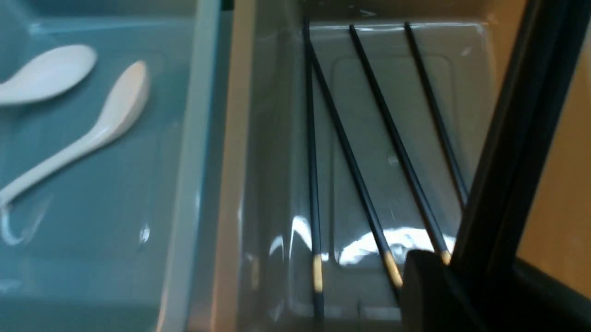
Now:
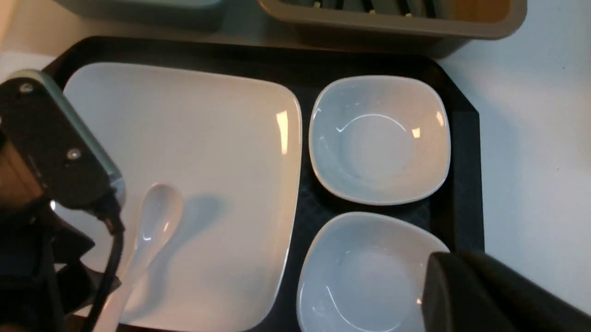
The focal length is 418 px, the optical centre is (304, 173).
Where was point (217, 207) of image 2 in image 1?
out of view
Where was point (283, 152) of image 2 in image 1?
out of view
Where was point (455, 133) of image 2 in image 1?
out of view
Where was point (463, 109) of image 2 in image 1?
out of view
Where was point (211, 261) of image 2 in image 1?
out of view
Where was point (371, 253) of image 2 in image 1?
out of view
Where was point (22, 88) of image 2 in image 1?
moved
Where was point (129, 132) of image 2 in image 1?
out of view
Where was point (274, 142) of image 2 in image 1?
out of view
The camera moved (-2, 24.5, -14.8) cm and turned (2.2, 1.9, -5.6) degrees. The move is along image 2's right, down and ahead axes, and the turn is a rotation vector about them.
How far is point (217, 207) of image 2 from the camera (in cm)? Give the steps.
Match in image 1: out of view, so can't triangulate
Depth by eye ≈ 39.0 cm
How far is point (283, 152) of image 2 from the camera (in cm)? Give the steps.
Match in image 1: out of view, so can't triangulate
Depth by eye ≈ 40.1 cm
